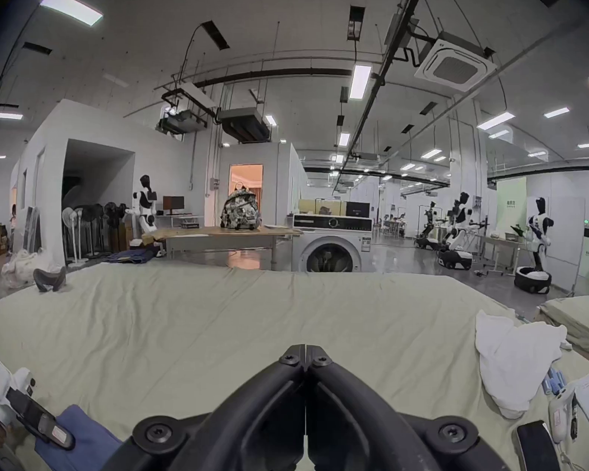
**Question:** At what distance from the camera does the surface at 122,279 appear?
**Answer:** About 70.0 centimeters

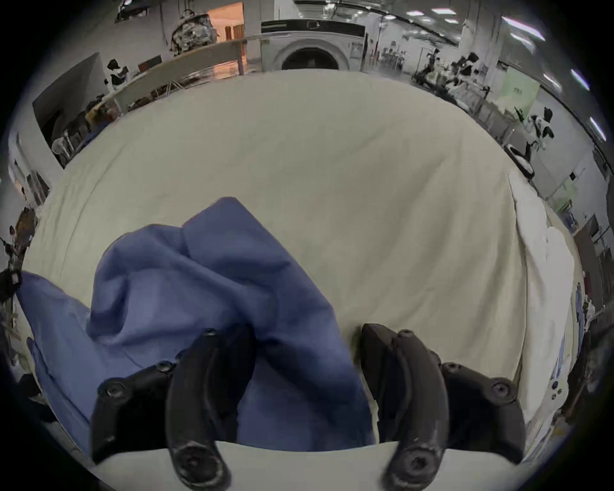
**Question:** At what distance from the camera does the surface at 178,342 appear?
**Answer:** About 8.5 centimeters

